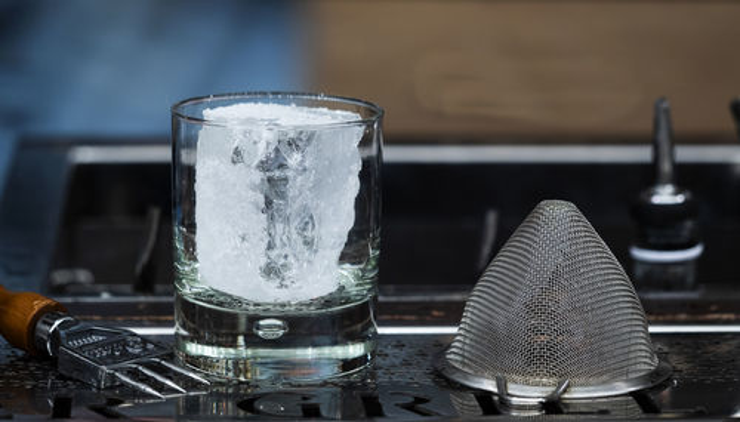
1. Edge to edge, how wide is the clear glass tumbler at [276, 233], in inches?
Roughly 3.0 in
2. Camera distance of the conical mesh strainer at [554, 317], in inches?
Roughly 35.9 in
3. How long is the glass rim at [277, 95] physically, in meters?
Roughly 0.082 m
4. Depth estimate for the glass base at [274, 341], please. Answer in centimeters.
Roughly 91.0 cm
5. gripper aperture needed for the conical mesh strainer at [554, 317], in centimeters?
Roughly 7.4 cm
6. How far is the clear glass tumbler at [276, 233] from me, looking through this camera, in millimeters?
Roughly 901 mm
